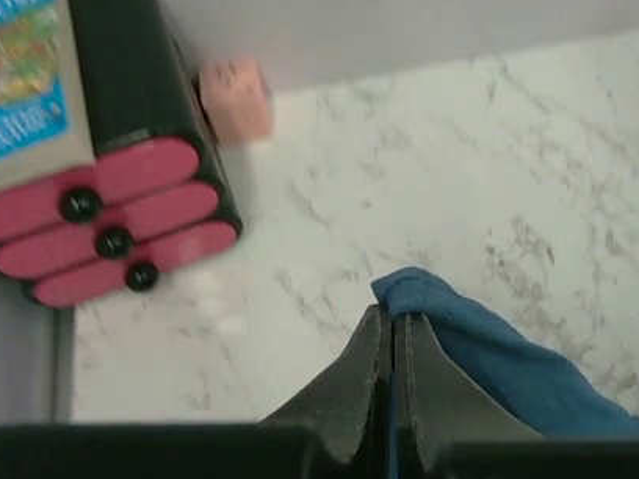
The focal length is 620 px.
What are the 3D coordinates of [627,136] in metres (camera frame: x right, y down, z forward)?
(0.329, -0.110, 0.620)

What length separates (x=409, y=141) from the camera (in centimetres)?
65.3

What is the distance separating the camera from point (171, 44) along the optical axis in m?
0.55

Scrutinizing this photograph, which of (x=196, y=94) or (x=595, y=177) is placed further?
(x=196, y=94)

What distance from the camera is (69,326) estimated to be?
603 mm

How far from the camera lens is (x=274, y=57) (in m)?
0.66

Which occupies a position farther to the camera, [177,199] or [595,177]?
[595,177]

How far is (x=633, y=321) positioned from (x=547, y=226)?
0.398ft

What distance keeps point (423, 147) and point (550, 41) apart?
21.4cm

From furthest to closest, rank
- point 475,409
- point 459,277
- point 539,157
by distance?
point 539,157 > point 459,277 > point 475,409

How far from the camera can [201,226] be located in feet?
1.85

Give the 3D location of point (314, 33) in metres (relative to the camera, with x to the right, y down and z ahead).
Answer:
(-0.005, -0.214, 0.644)

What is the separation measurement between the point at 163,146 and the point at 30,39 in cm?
12.5

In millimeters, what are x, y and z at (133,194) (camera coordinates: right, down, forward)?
(-142, -35, 499)

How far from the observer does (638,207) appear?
1.897 feet

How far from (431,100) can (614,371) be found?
13.65 inches

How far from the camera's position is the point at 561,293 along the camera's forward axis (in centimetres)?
54.6

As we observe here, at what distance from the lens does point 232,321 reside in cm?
57.8

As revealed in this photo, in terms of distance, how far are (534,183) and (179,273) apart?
0.36 m

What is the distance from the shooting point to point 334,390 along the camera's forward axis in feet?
0.29

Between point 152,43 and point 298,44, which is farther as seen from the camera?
point 298,44

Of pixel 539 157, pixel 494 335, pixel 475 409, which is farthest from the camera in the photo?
pixel 539 157

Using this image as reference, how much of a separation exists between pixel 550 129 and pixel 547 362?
54.7cm
